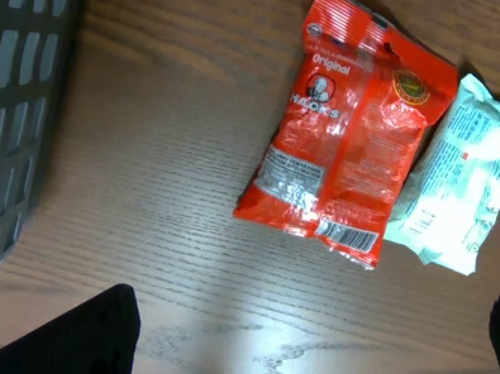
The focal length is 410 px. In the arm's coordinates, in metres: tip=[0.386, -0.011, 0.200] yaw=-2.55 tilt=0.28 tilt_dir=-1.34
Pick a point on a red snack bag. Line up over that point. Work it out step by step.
Red snack bag: at (346, 125)
Spot straight below the gripper: (281, 162)
Error right in the picture ≈ 0.041 m
Error up in the picture ≈ 0.024 m
Picture right, in the arm's axes = (cos(yaw), sin(yaw)) = (cos(-2.55), sin(-2.55)) = (-0.830, -0.558)
Picture up, in the arm's axes = (-sin(yaw), cos(yaw)) = (0.558, -0.830)
Move = error right · picture right + error up · picture up = 0.041 · (-0.830, -0.558) + 0.024 · (0.558, -0.830) = (-0.021, -0.043) m
Goal = tip + move = (0.386, -0.011) + (-0.021, -0.043) = (0.365, -0.054) m
Length of the move = √((-0.021)² + (-0.043)²) = 0.048 m
Lined up to begin with (within 0.02 m)? 0.048 ≥ 0.02, so no
